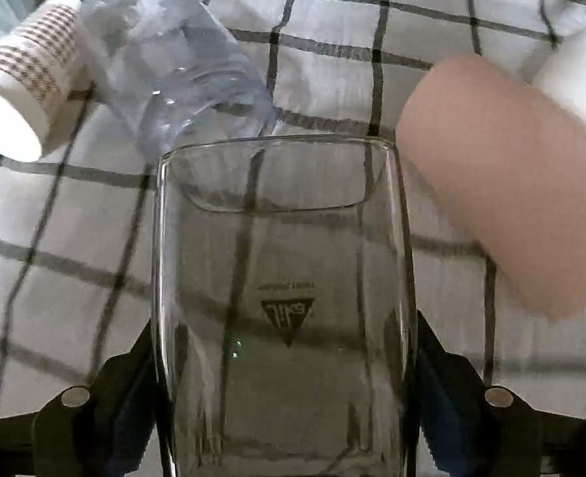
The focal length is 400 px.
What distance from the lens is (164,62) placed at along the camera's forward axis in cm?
14.4

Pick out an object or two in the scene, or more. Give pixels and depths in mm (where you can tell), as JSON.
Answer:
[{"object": "pink cup", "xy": [530, 196], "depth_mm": 121}, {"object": "smoky glass cup", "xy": [285, 333]}, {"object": "clear plastic jar", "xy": [178, 65]}]

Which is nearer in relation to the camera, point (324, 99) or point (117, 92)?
point (117, 92)

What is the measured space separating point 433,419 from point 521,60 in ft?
0.738

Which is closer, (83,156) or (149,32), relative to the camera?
(149,32)

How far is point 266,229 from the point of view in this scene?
0.319ft

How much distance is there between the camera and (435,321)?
16.1cm

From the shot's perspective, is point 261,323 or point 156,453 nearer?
point 261,323

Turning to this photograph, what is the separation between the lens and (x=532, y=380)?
0.148 metres

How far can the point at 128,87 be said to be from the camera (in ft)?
0.489

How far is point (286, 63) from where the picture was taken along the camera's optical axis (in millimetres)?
211

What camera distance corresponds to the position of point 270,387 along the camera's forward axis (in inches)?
3.43

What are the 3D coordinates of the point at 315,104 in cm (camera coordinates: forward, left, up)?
(20.0, -1.2, 6.9)

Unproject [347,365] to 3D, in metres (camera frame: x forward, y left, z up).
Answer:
(0.089, -0.012, -0.029)

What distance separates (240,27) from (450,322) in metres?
0.204

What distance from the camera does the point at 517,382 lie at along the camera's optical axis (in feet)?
0.487

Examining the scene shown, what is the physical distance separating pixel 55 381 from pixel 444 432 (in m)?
0.171

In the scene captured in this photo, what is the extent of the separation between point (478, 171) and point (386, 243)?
0.212 feet
